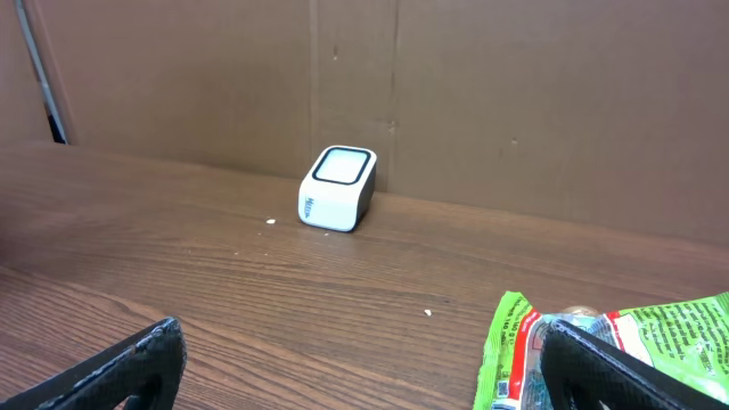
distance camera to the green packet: 23.6 cm
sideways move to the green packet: right 20.0 cm
